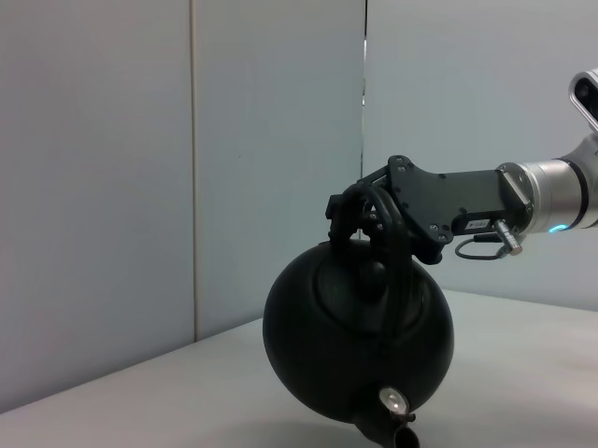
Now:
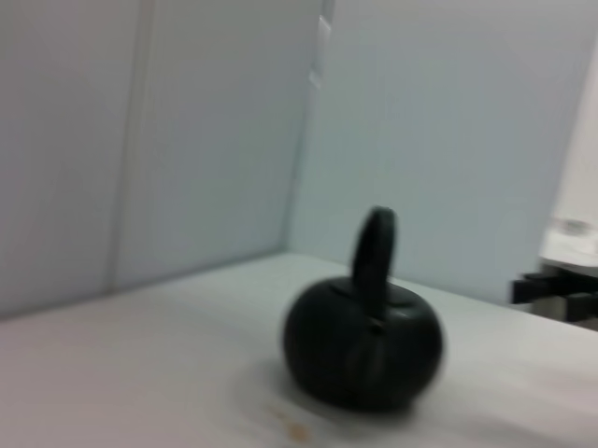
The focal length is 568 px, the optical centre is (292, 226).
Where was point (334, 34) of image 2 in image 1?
[392, 68]
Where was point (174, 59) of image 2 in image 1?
[241, 120]
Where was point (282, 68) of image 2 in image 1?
[345, 110]
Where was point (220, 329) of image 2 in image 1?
hidden
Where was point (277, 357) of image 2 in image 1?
hidden
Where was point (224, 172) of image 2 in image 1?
[302, 217]
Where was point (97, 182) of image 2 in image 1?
[186, 243]
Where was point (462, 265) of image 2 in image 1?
[563, 279]
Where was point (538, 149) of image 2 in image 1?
out of view
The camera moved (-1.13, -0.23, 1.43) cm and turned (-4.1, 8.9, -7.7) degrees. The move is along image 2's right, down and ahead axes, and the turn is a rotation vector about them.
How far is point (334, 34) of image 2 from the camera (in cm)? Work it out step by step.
In image 1: (392, 68)
Lens distortion: small
Corrected for the turn = (392, 68) rotated by (4.1, -8.9, 7.7) degrees = (327, 36)
Shift in x = 327 − 334 = -7 px, too small to triangulate
Depth by eye ≈ 89.6 cm
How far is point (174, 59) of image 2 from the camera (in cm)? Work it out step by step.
In image 1: (241, 120)
Lens distortion: small
Corrected for the turn = (241, 120) rotated by (4.1, -8.9, 7.7) degrees = (167, 62)
Shift in x = 167 − 174 = -7 px, too small to triangulate
Depth by eye ≈ 63.7 cm
